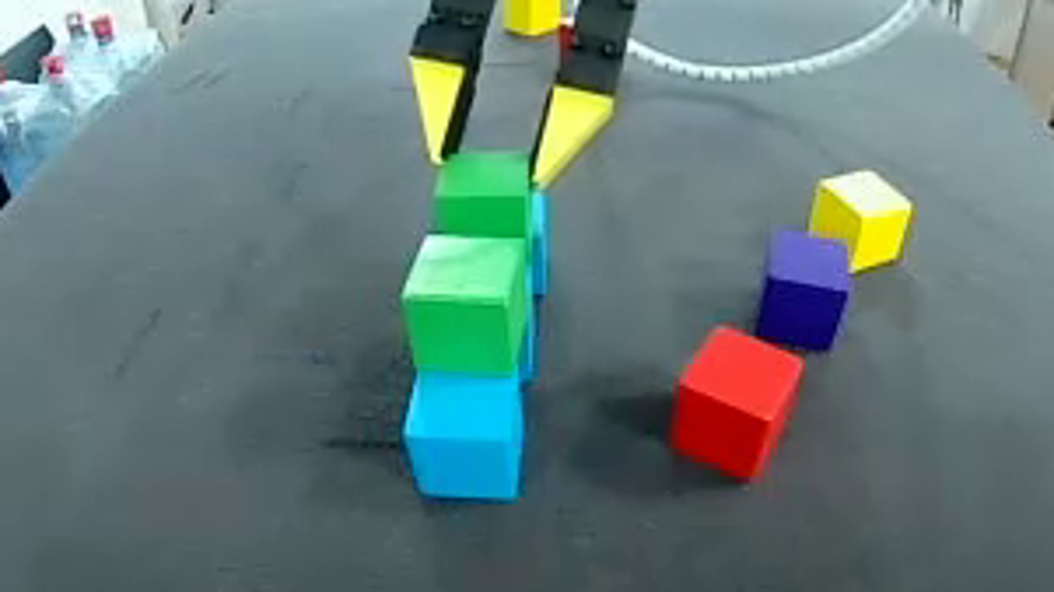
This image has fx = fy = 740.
If the blue cube at (467, 418) were pulled directly toward the yellow cube at (863, 215), would it move to the right or left in the image?
right

Suppose you stand behind the camera facing the same way. Which shoulder, right or left, is the purple cube at (810, 267) closer to?
right

Which side of centre would the red cube at (740, 383) appear on in a copy of this photo wrongly mirrored left-to-right twice, left or right?
right

Sweeping your eyes across the image from left to right, which do you reach first, the yellow cube at (863, 215) or the blue cube at (467, 418)?
the blue cube

To pass between the purple cube at (810, 267) and the green cube at (467, 296) without going around either, which side of the purple cube at (810, 267) should the fingers skim past, left or right?
left

If this photo were rotated 90 degrees counterclockwise, would the red cube at (740, 383) end up nearer the bottom or top?
top

